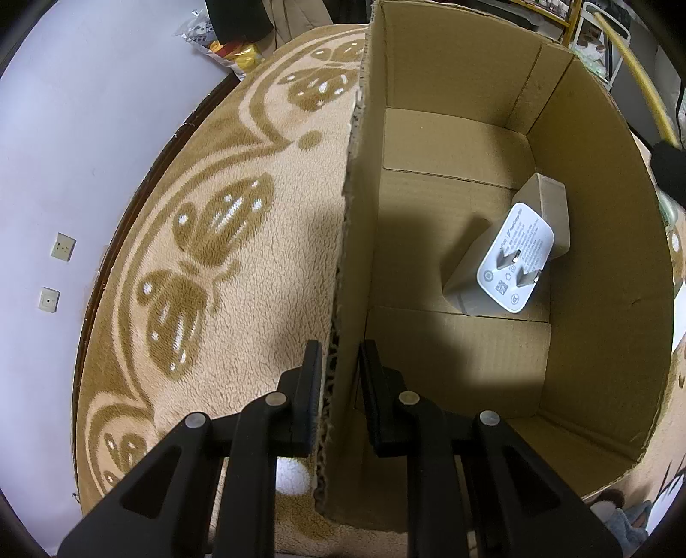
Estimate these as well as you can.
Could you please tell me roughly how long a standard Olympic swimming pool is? 50 metres
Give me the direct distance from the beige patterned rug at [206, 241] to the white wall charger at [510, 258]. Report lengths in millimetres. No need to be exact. 226
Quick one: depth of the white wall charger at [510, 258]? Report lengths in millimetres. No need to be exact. 100
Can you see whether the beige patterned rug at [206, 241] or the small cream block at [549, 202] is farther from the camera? beige patterned rug
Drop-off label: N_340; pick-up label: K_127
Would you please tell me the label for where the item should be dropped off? N_340
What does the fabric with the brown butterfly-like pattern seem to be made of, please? It seems to be made of a soft, fuzzy, fleece-like material.
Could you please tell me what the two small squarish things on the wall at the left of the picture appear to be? Wall sockets or switches
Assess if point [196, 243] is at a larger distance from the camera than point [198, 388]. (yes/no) yes
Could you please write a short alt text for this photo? A robot gripper reaches over the edge of an open cardboard box with a white plug-in charger inside.
